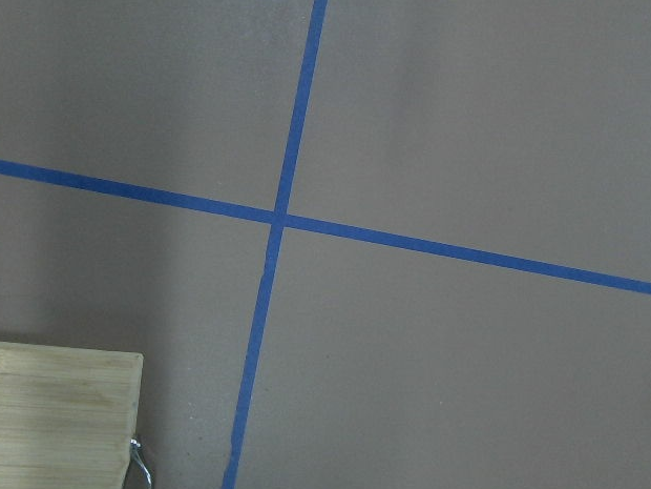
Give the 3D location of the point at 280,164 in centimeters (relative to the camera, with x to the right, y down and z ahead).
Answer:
(-3.5, -6.2, 37.5)

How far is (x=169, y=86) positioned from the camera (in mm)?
357

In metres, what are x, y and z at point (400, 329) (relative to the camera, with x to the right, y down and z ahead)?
(0.062, 0.070, 0.402)

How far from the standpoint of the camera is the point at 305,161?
378 millimetres

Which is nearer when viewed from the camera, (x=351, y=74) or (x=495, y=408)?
(x=351, y=74)

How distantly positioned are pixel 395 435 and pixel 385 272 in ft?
0.455

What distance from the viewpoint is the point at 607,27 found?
16.09 inches

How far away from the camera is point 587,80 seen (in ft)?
1.344

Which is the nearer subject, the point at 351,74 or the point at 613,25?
the point at 351,74

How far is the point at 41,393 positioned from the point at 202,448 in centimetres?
12.5

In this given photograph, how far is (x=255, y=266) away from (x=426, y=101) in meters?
0.190

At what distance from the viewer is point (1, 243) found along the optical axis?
0.348 meters

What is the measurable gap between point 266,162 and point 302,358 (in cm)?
15.8

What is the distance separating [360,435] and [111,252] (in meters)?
0.247

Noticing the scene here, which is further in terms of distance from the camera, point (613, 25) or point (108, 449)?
point (613, 25)

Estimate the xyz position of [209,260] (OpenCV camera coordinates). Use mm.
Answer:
(-89, 12, 373)

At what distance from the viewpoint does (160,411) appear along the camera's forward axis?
14.81 inches

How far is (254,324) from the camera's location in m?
0.382

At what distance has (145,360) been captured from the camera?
372 millimetres

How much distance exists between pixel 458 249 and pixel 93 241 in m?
0.286

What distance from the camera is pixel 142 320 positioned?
1.209ft
